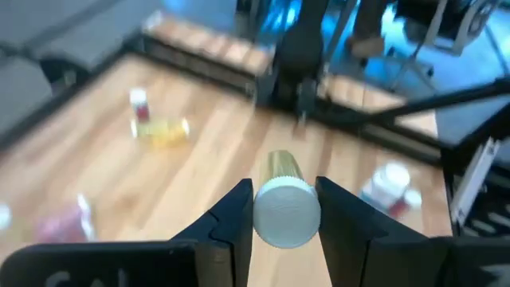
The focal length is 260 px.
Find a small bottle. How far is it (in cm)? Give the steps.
Location: (385, 187)
Edges: (374, 175), (401, 196)
Size in pixels = √((401 - 374)² + (196 - 175)²) = 34 px
Actual size ≈ 5.0 cm
Distance = focal length · actual size / size in pixels = 260 · 5.0 / 34 = 38.2 cm
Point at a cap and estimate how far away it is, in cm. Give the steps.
Location: (285, 203)
Edges: (286, 176), (286, 248)
Size in pixels = 248 - 176 = 72 px
Actual size ≈ 2.7 cm
Distance = focal length · actual size / size in pixels = 260 · 2.7 / 72 = 9.8 cm
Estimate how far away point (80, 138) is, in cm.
43.5
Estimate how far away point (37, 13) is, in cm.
197.5
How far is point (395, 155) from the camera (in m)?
0.530
